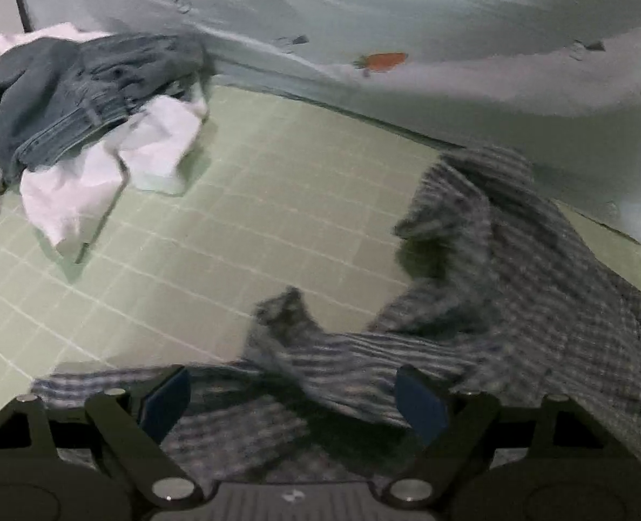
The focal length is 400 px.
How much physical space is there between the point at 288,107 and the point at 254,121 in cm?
6.8

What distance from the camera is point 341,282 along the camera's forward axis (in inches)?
14.60

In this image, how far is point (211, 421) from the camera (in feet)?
0.846

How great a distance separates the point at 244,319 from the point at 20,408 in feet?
0.846

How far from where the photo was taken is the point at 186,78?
52.0cm

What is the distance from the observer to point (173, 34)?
1.839ft

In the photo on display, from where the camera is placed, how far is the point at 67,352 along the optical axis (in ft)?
0.920

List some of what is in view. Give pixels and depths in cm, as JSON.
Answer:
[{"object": "plaid shirt", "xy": [536, 316], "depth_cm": 35.8}, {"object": "green mat", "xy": [185, 262], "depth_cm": 36.1}]

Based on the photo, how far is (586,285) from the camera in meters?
0.368

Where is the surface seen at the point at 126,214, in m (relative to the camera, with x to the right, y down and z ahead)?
(-0.203, -0.050, 0.391)

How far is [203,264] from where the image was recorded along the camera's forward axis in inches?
14.23

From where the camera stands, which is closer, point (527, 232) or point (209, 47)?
point (527, 232)

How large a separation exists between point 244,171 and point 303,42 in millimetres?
217

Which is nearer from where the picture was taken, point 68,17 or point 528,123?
point 528,123

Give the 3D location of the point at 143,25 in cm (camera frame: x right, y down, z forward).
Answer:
(-29.4, -40.7, 55.8)

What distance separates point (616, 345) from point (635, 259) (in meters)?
0.255

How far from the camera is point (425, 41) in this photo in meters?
0.450

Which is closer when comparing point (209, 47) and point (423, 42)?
point (423, 42)
